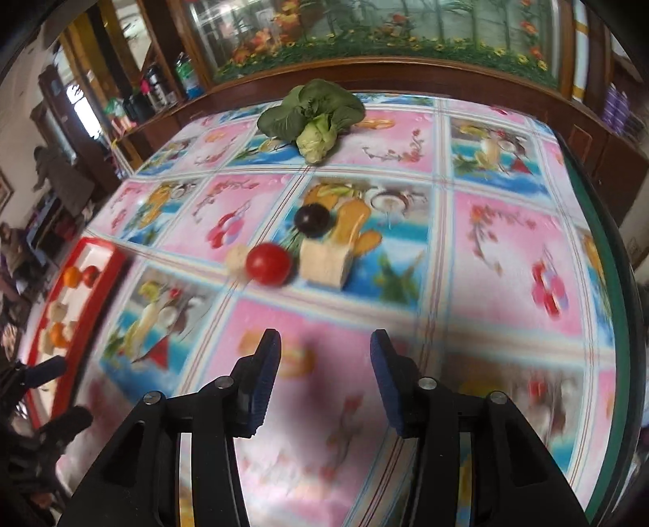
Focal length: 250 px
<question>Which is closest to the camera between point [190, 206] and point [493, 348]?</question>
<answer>point [493, 348]</answer>
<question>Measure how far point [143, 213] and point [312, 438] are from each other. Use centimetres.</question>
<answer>Roughly 37.4 cm.</answer>
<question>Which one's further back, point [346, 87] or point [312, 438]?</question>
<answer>Farther: point [346, 87]</answer>
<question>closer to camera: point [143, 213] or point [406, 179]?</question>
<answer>That's point [406, 179].</answer>
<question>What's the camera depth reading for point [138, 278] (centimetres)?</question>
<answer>22.1 cm, roughly.</answer>
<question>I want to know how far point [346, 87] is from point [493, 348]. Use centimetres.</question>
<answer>It's about 112.1 cm.</answer>
